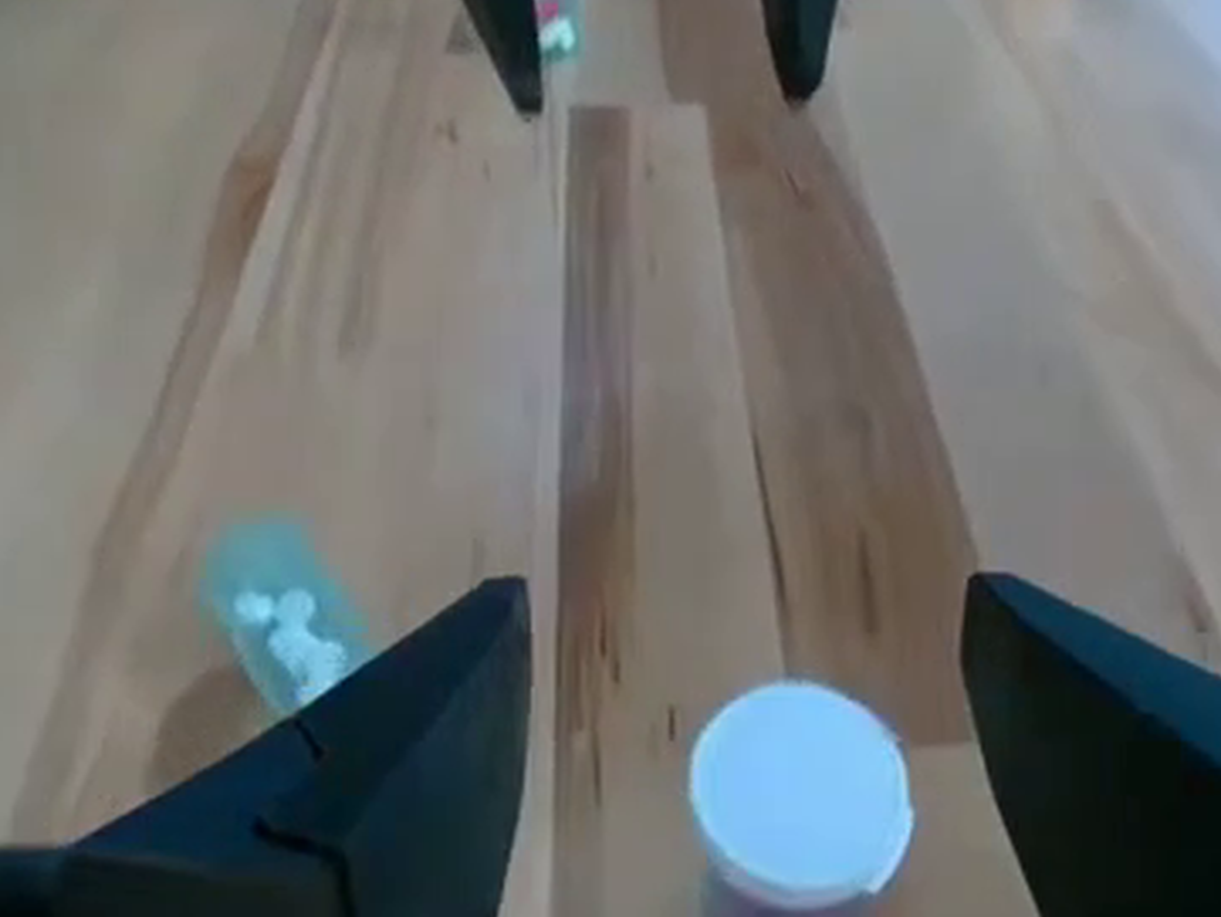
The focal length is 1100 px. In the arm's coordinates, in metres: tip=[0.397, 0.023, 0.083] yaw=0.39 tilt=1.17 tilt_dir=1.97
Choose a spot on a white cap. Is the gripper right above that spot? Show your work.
White cap: at (799, 779)
Where the gripper would land: (753, 770)
Error right in the picture ≈ 0.005 m
Error up in the picture ≈ -0.001 m
Picture right, in the arm's axes = (cos(yaw), sin(yaw)) = (cos(0.39), sin(0.39)) = (0.925, 0.380)
Picture up, in the arm's axes = (-sin(yaw), cos(yaw)) = (-0.380, 0.925)
Move = error right × picture right + error up × picture up = 0.005 × (0.925, 0.380) + (-0.001) × (-0.380, 0.925) = (0.005, 0.001) m
New position = tip + move = (0.397, 0.023) + (0.005, 0.001) = (0.402, 0.024) m
Length of the move = √(0.005² + 0.001²) = 0.005 m
Lined up (within 0.02 m)? 0.005 < 0.02, so yes
